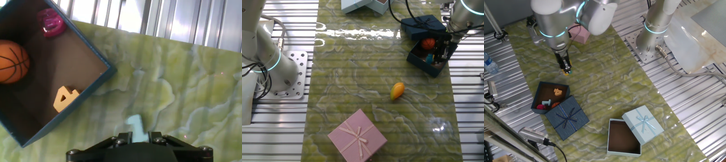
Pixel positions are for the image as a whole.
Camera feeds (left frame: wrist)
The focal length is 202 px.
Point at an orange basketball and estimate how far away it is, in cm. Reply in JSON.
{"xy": [11, 60], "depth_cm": 26.6}
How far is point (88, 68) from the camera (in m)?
0.316
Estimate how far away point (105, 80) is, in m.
0.307
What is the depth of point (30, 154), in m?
0.315
